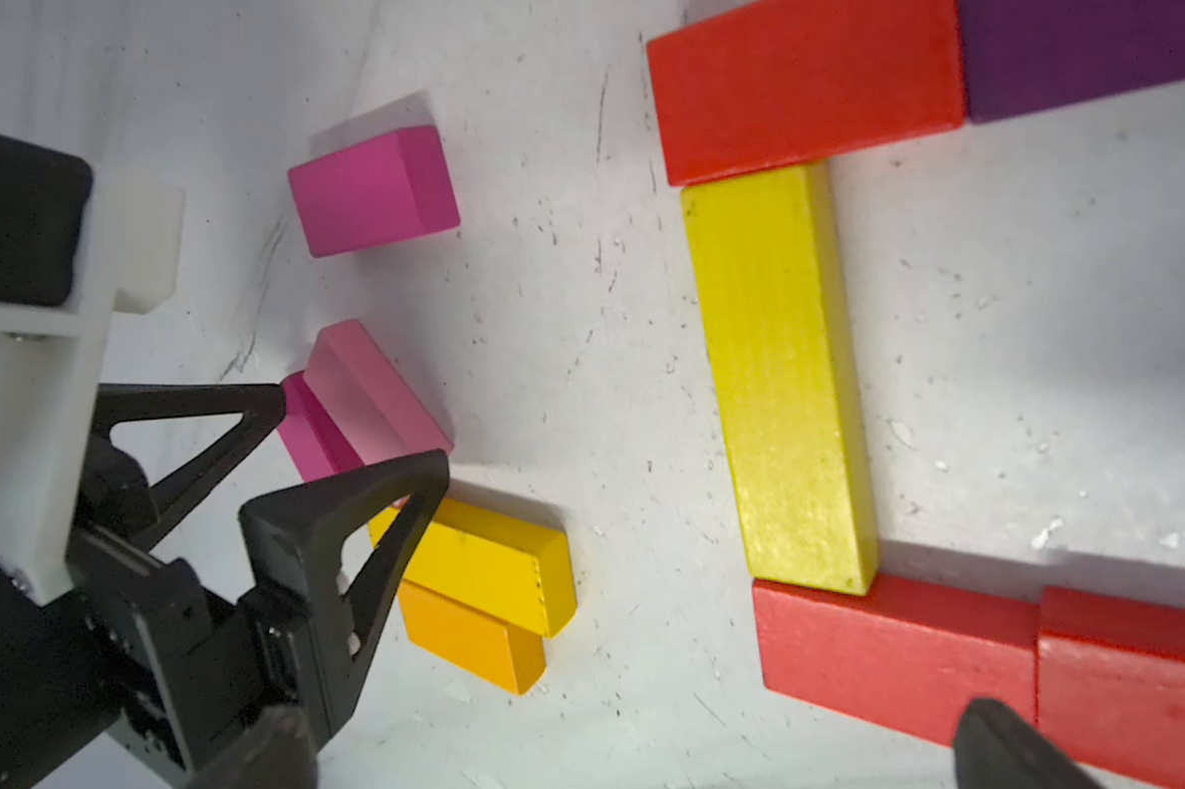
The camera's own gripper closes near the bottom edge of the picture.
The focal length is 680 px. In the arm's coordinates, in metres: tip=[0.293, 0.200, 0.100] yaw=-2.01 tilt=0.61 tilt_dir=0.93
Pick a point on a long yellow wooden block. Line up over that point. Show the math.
Long yellow wooden block: pixel (782, 383)
Going straight down, the gripper lands at: (816, 504)
Error right in the image: about -0.010 m
Error up in the image: about 0.025 m
Image right, in the arm's axes = (cos(yaw), sin(yaw)) = (cos(-2.01), sin(-2.01)) = (-0.425, -0.905)
Image up, in the arm's axes = (-sin(yaw), cos(yaw)) = (0.905, -0.425)
Move = error right * image right + error up * image up = -0.010 * (-0.425, -0.905) + 0.025 * (0.905, -0.425) = (0.027, -0.002) m
Target = tip + move = (0.293, 0.200) + (0.027, -0.002) = (0.320, 0.198) m
Distance to move = sqrt(0.027^2 + (-0.002)^2) = 0.027 m
Lined up before the move (within 0.02 m)? 0.027 >= 0.02, so no
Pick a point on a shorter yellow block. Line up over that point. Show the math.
Shorter yellow block: pixel (501, 557)
Going straight down, the gripper lands at: (816, 504)
Error right in the image: about -0.101 m
Error up in the image: about -0.054 m
Image right, in the arm's axes = (cos(yaw), sin(yaw)) = (cos(-2.01), sin(-2.01)) = (-0.425, -0.905)
Image up, in the arm's axes = (-sin(yaw), cos(yaw)) = (0.905, -0.425)
Move = error right * image right + error up * image up = -0.101 * (-0.425, -0.905) + (-0.054) * (0.905, -0.425) = (-0.006, 0.114) m
Target = tip + move = (0.293, 0.200) + (-0.006, 0.114) = (0.287, 0.314) m
Distance to move = sqrt((-0.006)^2 + 0.114^2) = 0.114 m
Lined up before the move (within 0.02 m)? 0.114 >= 0.02, so no
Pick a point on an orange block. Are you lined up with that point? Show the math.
Orange block: pixel (472, 639)
Going straight down, the gripper lands at: (816, 504)
Error right in the image: about -0.118 m
Error up in the image: about -0.094 m
Image right, in the arm's axes = (cos(yaw), sin(yaw)) = (cos(-2.01), sin(-2.01)) = (-0.425, -0.905)
Image up, in the arm's axes = (-sin(yaw), cos(yaw)) = (0.905, -0.425)
Move = error right * image right + error up * image up = -0.118 * (-0.425, -0.905) + (-0.094) * (0.905, -0.425) = (-0.035, 0.147) m
Target = tip + move = (0.293, 0.200) + (-0.035, 0.147) = (0.258, 0.347) m
Distance to move = sqrt((-0.035)^2 + 0.147^2) = 0.151 m
Lined up (within 0.02 m)? 0.151 >= 0.02, so no
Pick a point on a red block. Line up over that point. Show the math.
Red block: pixel (806, 64)
Going straight down, the gripper lands at: (816, 504)
Error right in the image: about -0.010 m
Error up in the image: about 0.085 m
Image right, in the arm's axes = (cos(yaw), sin(yaw)) = (cos(-2.01), sin(-2.01)) = (-0.425, -0.905)
Image up, in the arm's axes = (-sin(yaw), cos(yaw)) = (0.905, -0.425)
Move = error right * image right + error up * image up = -0.010 * (-0.425, -0.905) + 0.085 * (0.905, -0.425) = (0.081, -0.027) m
Target = tip + move = (0.293, 0.200) + (0.081, -0.027) = (0.374, 0.173) m
Distance to move = sqrt(0.081^2 + (-0.027)^2) = 0.085 m
Lined up before the move (within 0.02 m)? 0.085 >= 0.02, so no
